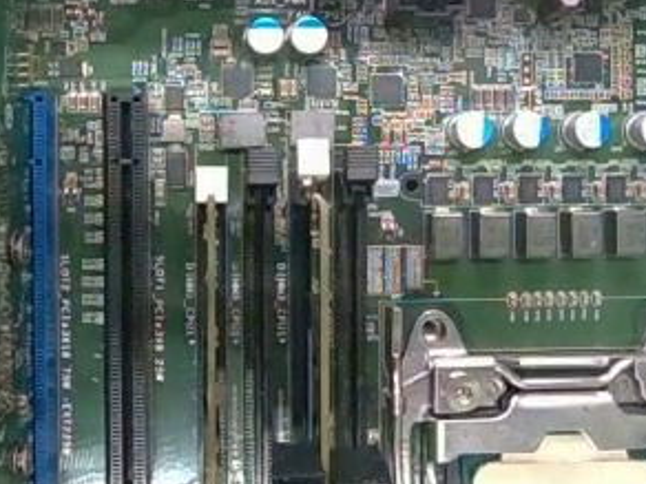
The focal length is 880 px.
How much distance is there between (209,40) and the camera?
190mm

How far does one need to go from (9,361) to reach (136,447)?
0.129ft

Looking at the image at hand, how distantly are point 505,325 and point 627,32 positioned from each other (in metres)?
0.072

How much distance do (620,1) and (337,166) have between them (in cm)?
7.6

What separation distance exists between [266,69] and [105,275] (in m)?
0.057

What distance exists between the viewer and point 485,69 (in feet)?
0.647

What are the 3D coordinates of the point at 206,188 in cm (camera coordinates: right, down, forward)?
(-2.3, -1.1, 17.4)

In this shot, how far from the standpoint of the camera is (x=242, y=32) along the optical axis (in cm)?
19.0

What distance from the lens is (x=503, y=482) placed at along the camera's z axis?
0.200 metres

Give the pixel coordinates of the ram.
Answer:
(326,317)

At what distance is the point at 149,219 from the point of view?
0.190 metres

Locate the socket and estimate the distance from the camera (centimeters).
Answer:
(571, 454), 20.2 centimeters

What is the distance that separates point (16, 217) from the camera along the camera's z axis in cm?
16.7

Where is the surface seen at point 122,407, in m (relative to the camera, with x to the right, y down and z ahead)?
(-0.043, 0.035, 0.192)

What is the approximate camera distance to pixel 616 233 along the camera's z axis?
0.198 m

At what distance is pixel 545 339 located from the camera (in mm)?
205
